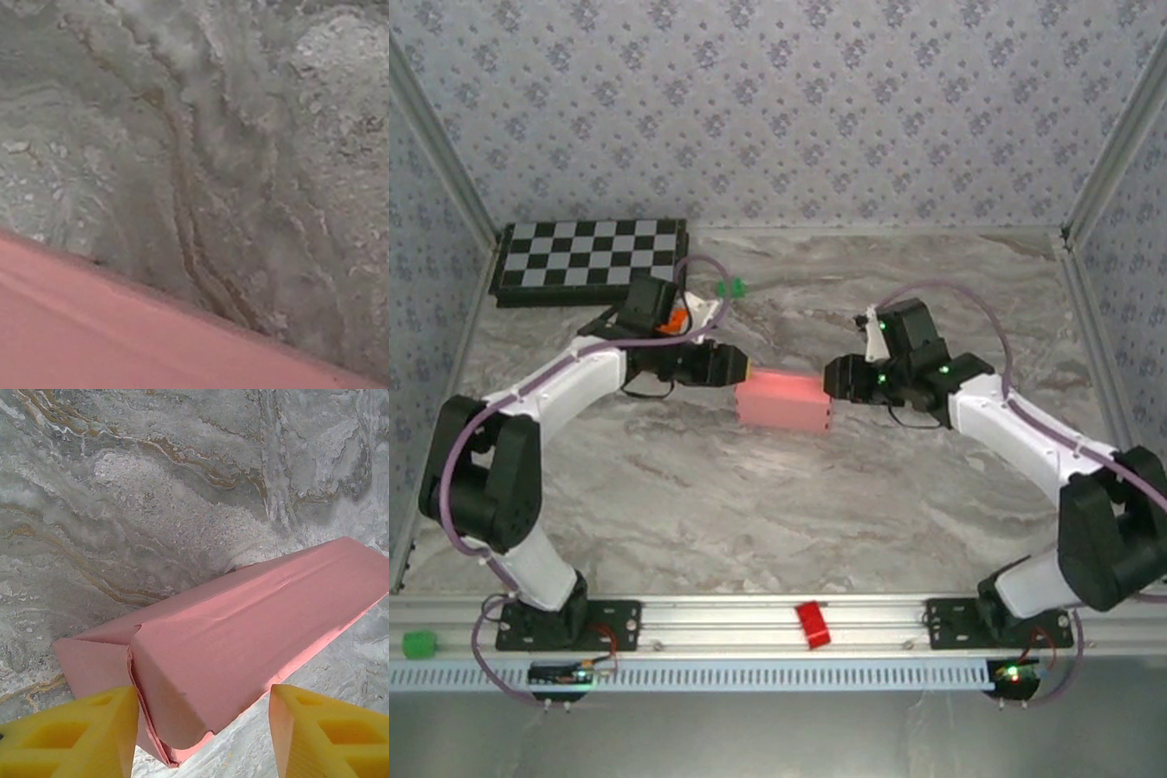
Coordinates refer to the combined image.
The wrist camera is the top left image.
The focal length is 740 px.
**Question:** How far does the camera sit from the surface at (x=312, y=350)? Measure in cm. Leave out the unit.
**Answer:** 22.3

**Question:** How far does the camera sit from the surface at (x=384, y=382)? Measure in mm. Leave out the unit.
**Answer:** 209

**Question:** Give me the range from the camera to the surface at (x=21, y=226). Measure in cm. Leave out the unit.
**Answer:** 30.4

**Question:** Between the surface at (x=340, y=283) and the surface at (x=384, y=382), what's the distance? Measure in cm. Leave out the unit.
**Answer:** 3.3

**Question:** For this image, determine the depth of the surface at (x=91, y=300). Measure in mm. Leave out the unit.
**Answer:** 139

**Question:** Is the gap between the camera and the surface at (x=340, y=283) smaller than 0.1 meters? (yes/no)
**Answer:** no

